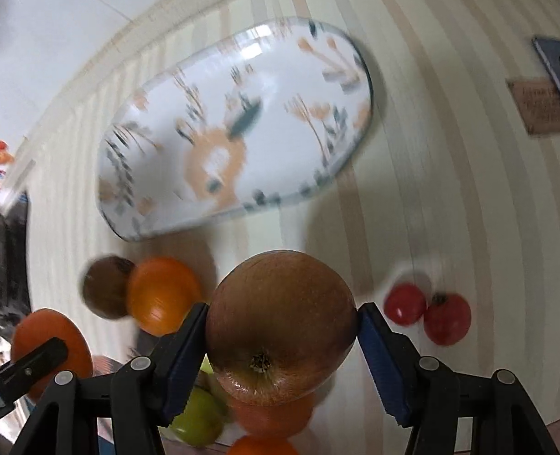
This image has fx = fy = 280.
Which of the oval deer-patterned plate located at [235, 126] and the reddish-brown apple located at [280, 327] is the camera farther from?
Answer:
The oval deer-patterned plate is the more distant one.
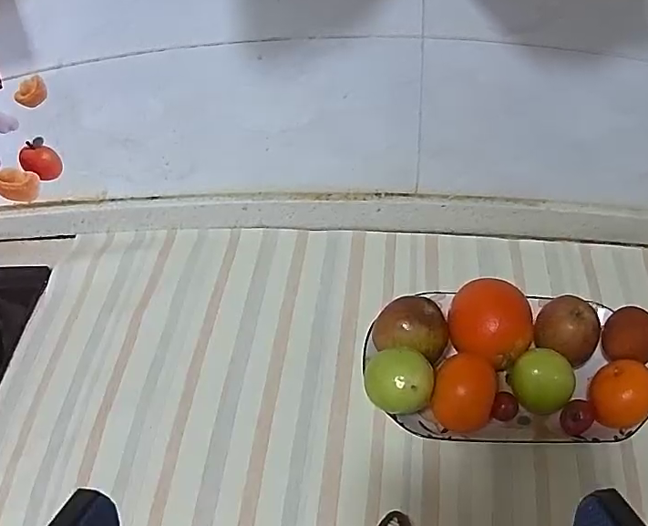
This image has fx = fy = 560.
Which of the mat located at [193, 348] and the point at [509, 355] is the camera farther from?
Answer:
The mat located at [193, 348] is the more distant one.
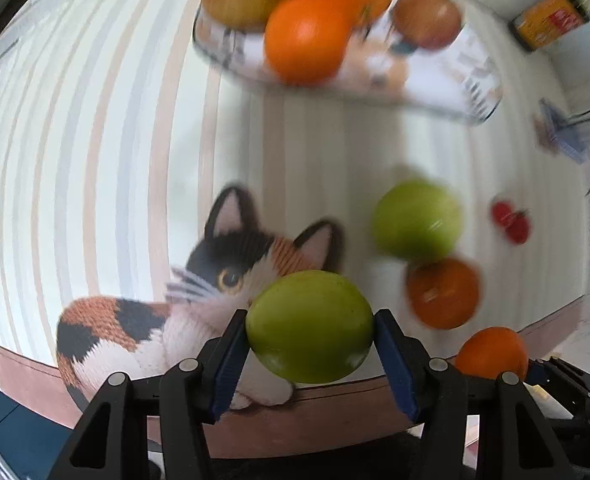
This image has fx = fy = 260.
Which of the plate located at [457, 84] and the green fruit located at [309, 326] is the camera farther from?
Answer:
The plate is the more distant one.
